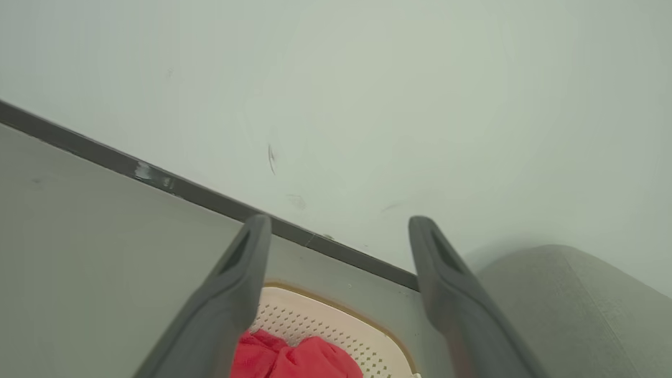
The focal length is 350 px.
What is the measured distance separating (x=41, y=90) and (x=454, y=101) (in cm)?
69.1

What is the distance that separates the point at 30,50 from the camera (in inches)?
21.30

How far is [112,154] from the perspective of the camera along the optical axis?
658 millimetres

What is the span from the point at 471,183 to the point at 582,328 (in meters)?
0.297

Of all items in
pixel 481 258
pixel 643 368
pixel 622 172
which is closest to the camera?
pixel 643 368

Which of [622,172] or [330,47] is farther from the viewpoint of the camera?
[622,172]

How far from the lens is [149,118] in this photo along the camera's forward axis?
0.615 m

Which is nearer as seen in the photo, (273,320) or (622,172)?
(273,320)

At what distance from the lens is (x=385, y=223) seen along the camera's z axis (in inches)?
29.86

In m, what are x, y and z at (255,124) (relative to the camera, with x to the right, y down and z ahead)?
(-0.139, -0.112, 0.617)

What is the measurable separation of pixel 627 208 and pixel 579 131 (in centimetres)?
24.5

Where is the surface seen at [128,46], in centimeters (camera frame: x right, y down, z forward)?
(-31.8, -21.9, 53.5)

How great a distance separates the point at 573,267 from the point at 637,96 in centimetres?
31.3

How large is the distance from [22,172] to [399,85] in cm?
63.7

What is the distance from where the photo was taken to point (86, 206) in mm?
599

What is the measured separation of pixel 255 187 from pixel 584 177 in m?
0.638

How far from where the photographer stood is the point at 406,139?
24.62 inches

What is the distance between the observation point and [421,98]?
574mm

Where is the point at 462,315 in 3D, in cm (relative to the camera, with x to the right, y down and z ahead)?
(2.6, 2.6, 7.3)

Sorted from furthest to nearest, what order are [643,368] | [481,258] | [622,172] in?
[481,258] → [622,172] → [643,368]

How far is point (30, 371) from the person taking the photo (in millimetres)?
417

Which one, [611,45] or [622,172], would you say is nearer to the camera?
[611,45]

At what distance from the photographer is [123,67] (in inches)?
21.95
